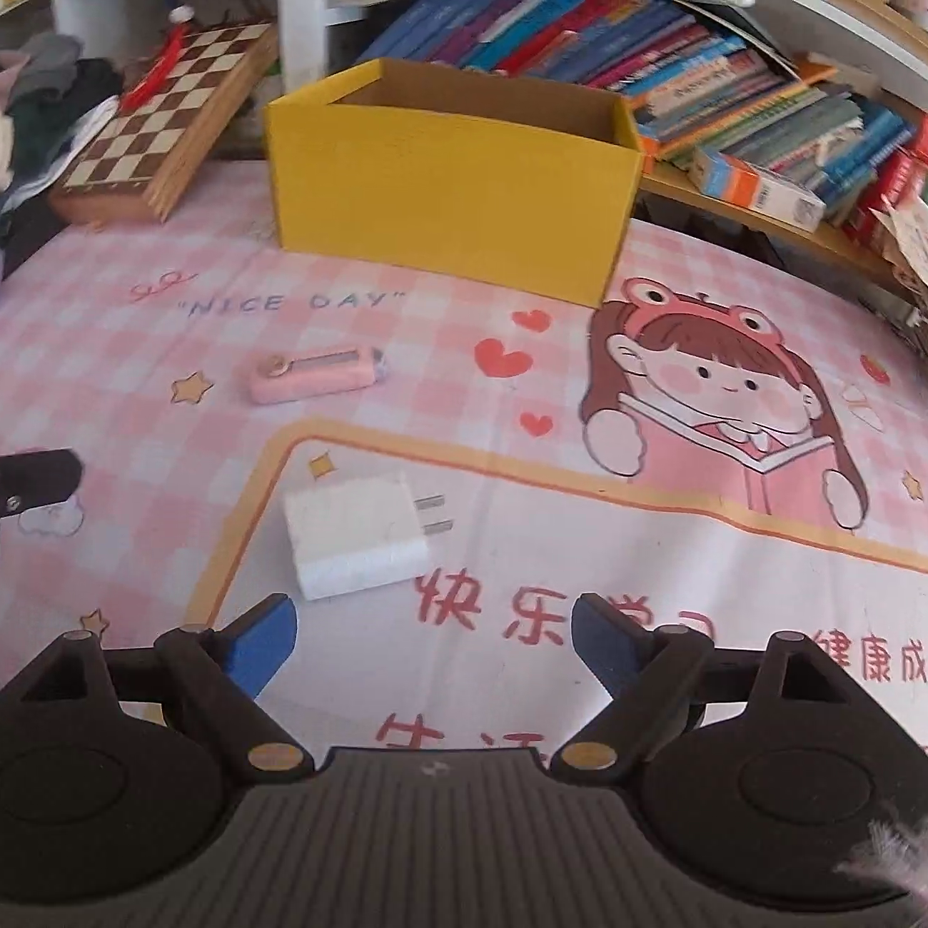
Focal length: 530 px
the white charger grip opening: 0.05 m
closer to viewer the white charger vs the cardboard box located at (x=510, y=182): the white charger
